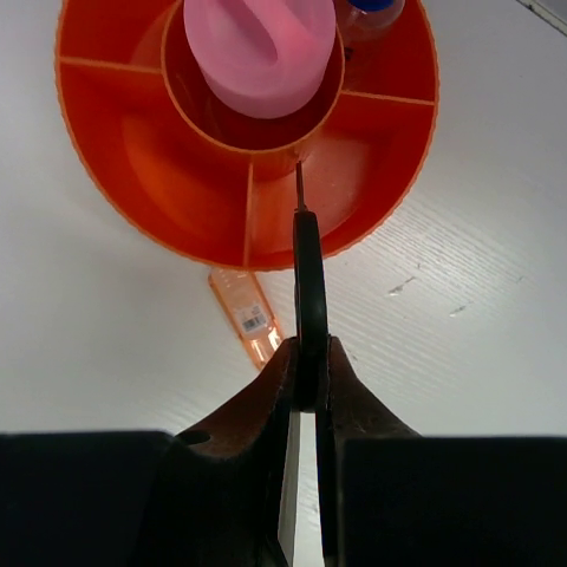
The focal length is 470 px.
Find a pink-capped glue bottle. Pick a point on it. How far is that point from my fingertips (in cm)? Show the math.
Where the fingertips would meet: at (313, 347), depth ~ 14.9 cm
Pink-capped glue bottle: at (261, 49), depth ~ 12.5 cm
Forward = object depth - fingertip depth = 12.5 - 14.9 = -2.4 cm
Right of the fingertips ~ -1.3 cm
Down from the fingertips ~ -8.3 cm
Distance = sqrt(forward**2 + right**2 + down**2) = sqrt((-2.4)**2 + (-1.3)**2 + (-8.3)**2) = 8.7 cm
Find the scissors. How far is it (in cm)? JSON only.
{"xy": [308, 277], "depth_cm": 12.7}
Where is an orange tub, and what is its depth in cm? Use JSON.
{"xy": [126, 164], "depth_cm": 22.6}
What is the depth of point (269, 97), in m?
0.133
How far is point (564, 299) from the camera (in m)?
0.316
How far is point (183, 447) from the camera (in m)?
0.034
